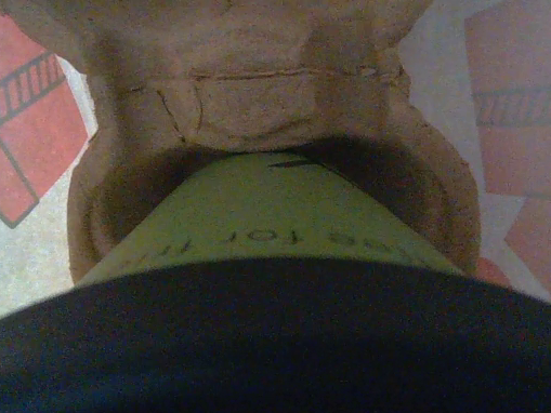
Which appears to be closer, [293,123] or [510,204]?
[293,123]

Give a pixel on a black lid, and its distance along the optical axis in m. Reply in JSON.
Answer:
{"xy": [274, 376], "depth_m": 0.040}

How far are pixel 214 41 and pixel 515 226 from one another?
4.76 inches

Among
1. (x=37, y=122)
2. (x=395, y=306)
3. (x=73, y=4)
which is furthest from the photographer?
(x=37, y=122)

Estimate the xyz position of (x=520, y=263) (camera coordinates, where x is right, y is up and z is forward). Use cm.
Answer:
(9.0, -2.1, 15.7)

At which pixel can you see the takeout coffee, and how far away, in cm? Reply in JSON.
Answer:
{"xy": [274, 214], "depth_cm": 6.8}

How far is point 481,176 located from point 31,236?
0.535 feet

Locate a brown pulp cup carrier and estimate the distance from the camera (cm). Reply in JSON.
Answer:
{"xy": [252, 74], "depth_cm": 10.4}

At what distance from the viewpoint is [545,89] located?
13.4cm

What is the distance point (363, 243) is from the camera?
0.06 m

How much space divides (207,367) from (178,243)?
26mm

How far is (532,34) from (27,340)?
149 mm

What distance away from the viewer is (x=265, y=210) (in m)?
0.07

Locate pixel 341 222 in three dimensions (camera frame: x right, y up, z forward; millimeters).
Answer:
(10, -2, 68)

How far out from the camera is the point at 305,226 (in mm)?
64

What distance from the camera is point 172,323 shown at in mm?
42

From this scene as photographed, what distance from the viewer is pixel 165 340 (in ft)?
0.13

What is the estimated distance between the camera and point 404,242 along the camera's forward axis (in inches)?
2.63

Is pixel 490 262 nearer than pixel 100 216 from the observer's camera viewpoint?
No

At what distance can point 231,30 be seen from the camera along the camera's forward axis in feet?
0.34
